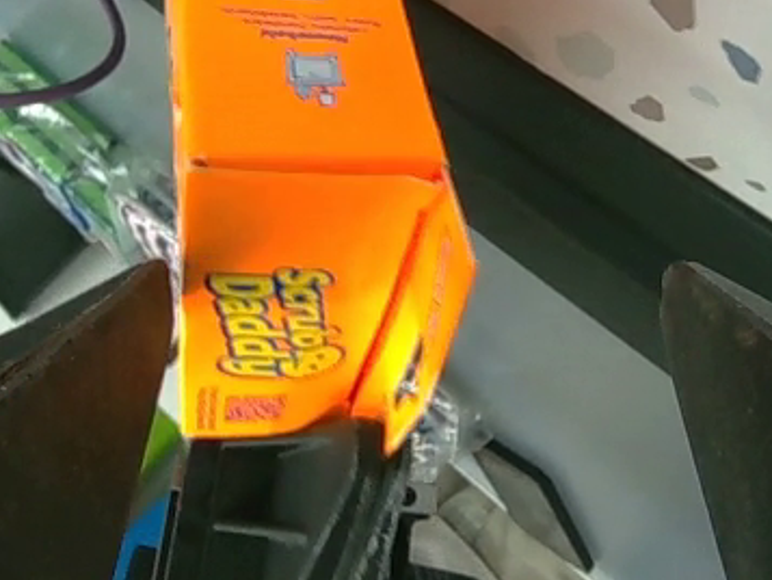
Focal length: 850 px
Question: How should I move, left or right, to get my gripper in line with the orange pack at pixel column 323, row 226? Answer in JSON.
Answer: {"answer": "left"}

